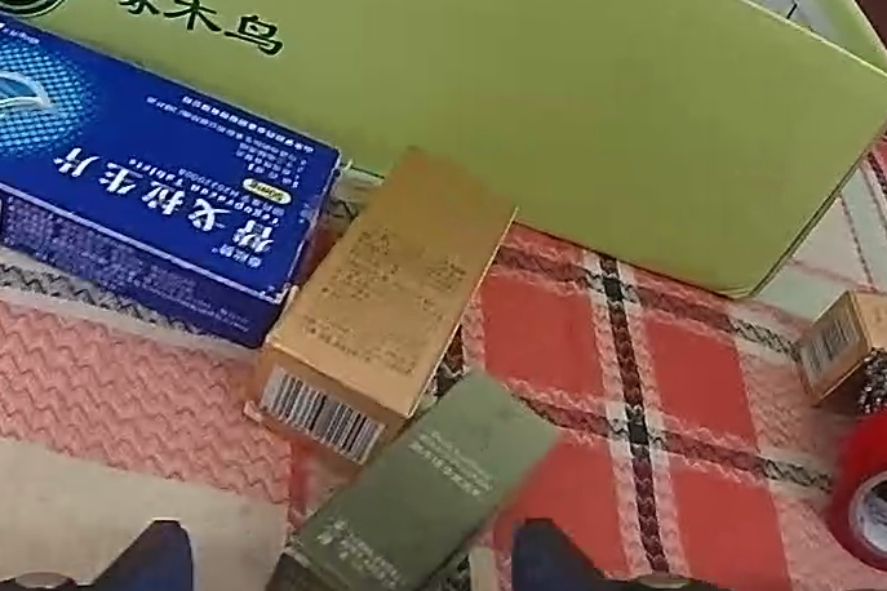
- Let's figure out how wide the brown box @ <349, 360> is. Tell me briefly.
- Probably around 31 mm.
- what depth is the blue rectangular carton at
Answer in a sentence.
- It's about 203 mm away.
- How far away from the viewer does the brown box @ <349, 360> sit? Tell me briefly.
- Roughly 184 mm from the viewpoint.
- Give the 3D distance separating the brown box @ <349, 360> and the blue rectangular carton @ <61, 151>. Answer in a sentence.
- I'd say 80 mm.
